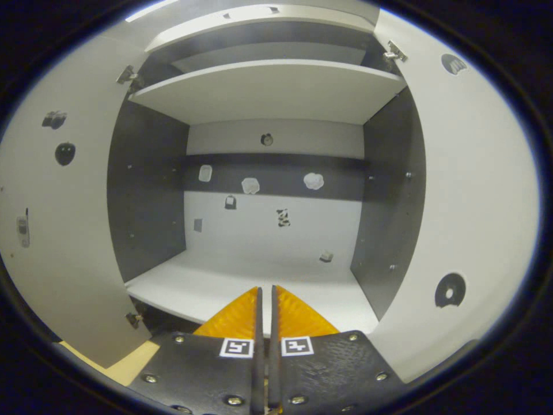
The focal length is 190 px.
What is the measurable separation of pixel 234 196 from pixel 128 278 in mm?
349

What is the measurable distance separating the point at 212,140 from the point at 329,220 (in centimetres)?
39.8

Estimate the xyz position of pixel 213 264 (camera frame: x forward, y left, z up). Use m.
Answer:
(0.434, 0.159, -0.167)

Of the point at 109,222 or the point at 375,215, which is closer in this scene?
the point at 109,222

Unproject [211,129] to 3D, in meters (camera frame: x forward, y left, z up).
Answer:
(0.458, 0.180, 0.253)

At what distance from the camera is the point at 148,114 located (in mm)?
290

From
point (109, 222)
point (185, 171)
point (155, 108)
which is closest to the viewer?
point (109, 222)

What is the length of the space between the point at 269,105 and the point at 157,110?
26.5cm

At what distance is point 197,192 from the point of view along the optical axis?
482 mm

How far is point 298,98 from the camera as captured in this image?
0.998 ft

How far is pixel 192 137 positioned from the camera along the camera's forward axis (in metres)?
0.464

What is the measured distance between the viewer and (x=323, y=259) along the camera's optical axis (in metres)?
0.467

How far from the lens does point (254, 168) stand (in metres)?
0.459

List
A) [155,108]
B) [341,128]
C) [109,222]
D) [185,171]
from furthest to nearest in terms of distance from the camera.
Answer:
[185,171]
[341,128]
[155,108]
[109,222]

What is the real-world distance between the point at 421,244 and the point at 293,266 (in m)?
0.358

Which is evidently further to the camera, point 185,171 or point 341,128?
point 185,171

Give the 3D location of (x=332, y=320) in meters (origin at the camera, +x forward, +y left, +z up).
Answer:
(0.252, -0.099, -0.217)

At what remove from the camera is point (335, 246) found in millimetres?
460

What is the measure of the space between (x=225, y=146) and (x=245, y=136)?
62mm

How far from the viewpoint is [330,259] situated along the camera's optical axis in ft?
1.527

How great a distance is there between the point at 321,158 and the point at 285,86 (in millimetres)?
227

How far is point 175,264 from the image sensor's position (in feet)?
1.319

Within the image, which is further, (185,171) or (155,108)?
(185,171)
